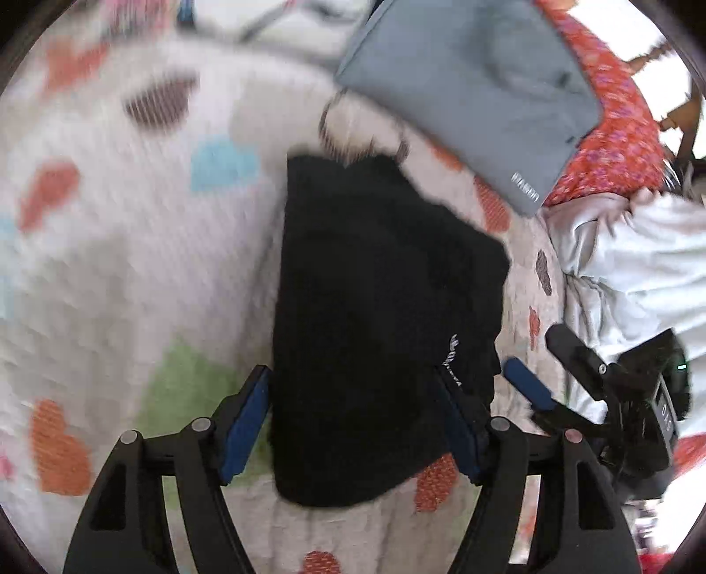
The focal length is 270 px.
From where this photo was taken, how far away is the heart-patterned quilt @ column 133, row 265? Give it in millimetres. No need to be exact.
Depth: 120 mm.

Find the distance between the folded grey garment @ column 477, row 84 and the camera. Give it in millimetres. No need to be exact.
Somewhere near 229 mm.

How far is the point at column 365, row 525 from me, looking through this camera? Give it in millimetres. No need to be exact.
Maybe 136 mm.

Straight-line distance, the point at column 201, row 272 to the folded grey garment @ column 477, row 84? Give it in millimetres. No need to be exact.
Close to 355 mm.

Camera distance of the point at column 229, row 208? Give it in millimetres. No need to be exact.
About 157 mm from the camera.

